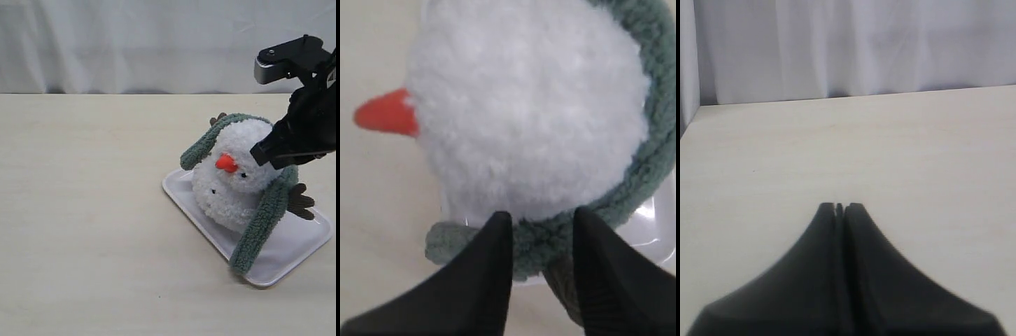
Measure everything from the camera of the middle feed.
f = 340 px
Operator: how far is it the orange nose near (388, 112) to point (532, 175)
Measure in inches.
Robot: 2.4
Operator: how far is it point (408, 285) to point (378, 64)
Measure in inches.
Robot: 7.3
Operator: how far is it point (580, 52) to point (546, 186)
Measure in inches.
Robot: 1.8
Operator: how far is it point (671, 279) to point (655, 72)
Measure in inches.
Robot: 3.5
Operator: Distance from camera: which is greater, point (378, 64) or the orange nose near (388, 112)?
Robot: point (378, 64)
